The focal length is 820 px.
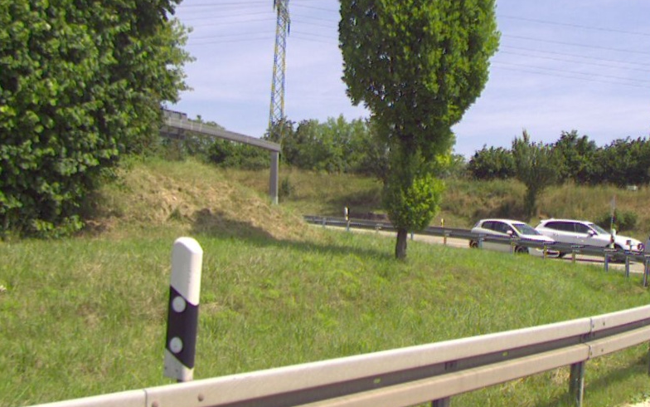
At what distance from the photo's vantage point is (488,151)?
70554 mm

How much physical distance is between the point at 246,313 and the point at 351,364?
203cm

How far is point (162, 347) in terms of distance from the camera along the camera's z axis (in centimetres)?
807

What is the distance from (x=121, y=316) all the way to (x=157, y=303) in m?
0.59

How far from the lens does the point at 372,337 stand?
31.6 ft

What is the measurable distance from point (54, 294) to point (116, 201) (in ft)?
24.9

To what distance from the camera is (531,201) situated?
6164cm

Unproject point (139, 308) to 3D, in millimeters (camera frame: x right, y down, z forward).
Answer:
(-2056, 1119, 9102)

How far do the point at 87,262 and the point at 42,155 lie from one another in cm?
350

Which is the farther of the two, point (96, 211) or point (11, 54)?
point (96, 211)

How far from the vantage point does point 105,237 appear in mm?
14804

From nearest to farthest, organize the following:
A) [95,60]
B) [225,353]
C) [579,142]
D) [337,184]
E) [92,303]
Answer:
[225,353]
[92,303]
[95,60]
[579,142]
[337,184]

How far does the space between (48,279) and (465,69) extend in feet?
27.2

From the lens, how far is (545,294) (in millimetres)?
15214

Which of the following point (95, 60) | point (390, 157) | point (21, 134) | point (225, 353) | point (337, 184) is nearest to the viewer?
point (225, 353)

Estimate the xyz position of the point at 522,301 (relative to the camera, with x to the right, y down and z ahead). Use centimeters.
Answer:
(346, 164, 1431)

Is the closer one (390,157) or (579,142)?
(390,157)

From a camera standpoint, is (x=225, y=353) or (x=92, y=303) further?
(x=92, y=303)

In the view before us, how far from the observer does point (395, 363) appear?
8.61 meters

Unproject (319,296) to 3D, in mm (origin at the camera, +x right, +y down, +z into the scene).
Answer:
(-77, 1233, 11228)

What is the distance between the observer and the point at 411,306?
38.4ft

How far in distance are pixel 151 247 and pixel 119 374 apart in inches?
233

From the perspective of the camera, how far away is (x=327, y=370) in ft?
27.7
